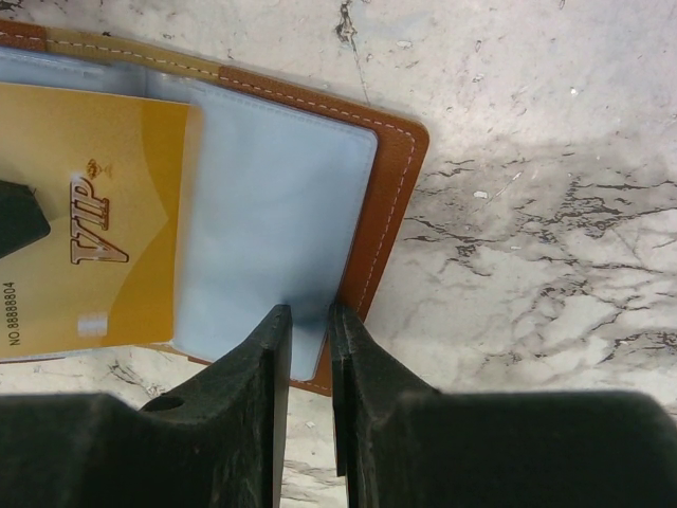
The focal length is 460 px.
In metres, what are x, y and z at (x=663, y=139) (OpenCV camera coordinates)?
(0.085, -0.030, 0.120)

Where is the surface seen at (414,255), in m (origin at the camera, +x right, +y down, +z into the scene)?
(0.023, 0.000, 0.143)

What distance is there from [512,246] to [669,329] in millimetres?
61

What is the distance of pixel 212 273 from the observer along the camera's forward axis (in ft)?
0.479

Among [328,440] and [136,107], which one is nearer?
[136,107]

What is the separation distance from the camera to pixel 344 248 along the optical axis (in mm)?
138

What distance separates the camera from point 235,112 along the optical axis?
0.122 meters

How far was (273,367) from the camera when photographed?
95mm

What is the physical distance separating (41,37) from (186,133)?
1.61 inches

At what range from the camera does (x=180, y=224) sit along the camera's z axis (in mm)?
137

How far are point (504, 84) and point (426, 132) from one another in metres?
0.022

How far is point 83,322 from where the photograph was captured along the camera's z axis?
0.452 ft

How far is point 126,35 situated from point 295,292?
0.086 metres

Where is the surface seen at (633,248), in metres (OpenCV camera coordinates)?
(0.087, -0.002, 0.135)

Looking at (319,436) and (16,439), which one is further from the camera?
(319,436)

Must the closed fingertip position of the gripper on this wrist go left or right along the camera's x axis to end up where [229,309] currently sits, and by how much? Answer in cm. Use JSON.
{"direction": "left", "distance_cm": 2.8}

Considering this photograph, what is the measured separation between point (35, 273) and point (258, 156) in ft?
0.226

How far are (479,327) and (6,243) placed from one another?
5.45 inches

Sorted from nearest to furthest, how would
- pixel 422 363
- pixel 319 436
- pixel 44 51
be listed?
pixel 44 51, pixel 422 363, pixel 319 436

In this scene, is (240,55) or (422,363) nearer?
(240,55)

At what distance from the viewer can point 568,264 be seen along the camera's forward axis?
13.9 centimetres

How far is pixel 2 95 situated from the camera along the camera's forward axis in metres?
0.098

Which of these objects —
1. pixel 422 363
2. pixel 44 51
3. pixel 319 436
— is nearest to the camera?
pixel 44 51

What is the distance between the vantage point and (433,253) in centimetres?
14.2

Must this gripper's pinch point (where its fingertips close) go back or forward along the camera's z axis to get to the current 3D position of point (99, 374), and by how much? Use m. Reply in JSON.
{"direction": "forward", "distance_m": 0.031}

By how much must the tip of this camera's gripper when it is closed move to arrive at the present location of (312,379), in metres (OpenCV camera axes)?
(-0.001, 0.026, 0.018)

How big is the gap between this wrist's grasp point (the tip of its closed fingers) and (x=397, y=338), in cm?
3.2
